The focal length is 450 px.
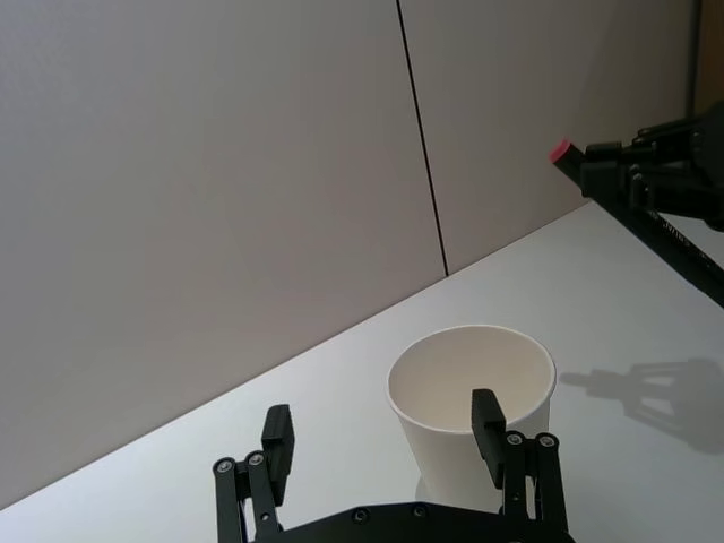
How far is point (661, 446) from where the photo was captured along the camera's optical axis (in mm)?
308

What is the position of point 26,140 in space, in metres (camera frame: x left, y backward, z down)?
(0.265, -0.347, -0.098)

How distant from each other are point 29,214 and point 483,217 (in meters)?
0.507

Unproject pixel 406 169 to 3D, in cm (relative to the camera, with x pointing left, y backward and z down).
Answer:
(-5.1, -53.4, -11.5)

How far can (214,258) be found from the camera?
1.462 ft

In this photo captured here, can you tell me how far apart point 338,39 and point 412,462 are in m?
0.406

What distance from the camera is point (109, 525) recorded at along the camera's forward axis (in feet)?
1.147

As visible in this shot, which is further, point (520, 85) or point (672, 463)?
point (520, 85)

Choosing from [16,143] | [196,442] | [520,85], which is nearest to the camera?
[16,143]

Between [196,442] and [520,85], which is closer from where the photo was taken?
[196,442]

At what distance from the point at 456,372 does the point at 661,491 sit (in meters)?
0.150

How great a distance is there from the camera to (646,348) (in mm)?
398

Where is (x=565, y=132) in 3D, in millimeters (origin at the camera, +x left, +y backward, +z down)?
(-295, -652, -194)

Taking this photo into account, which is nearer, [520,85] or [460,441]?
[460,441]

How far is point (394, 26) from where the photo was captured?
0.483 m

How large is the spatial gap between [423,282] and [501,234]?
0.146m

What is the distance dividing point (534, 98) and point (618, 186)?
41.8 cm

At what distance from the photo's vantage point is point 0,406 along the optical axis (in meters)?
0.377

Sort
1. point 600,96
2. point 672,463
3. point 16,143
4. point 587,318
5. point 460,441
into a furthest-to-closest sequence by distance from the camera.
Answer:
point 600,96 > point 587,318 > point 16,143 > point 672,463 > point 460,441

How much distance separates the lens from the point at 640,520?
26.7cm

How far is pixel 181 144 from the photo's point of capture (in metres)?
0.406

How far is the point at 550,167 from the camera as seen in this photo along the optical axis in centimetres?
65.6

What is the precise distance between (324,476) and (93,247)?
0.278m
